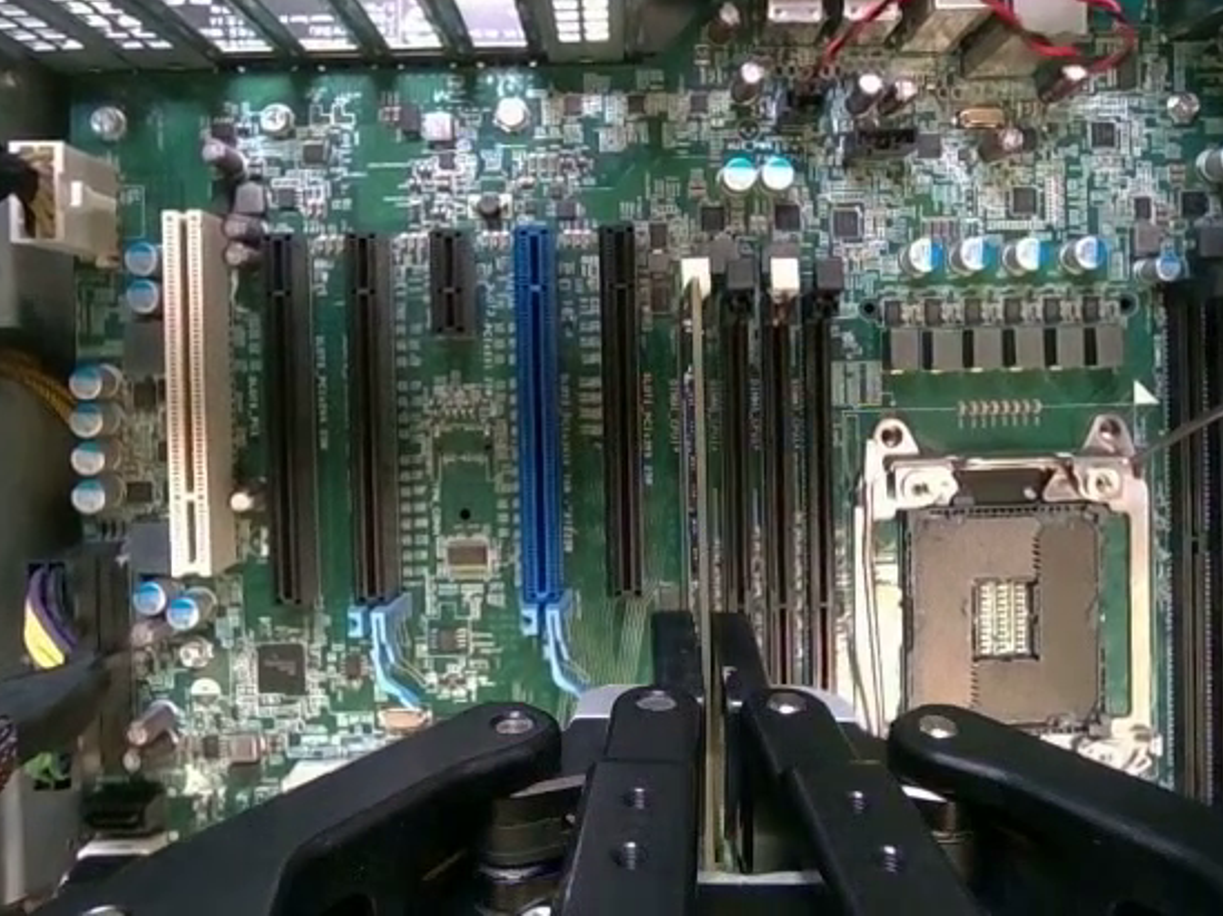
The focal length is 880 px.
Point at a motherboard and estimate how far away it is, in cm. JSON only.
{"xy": [509, 359], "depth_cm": 22.1}
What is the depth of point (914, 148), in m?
0.212
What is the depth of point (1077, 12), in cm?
19.3
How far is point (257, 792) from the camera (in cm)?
22.0
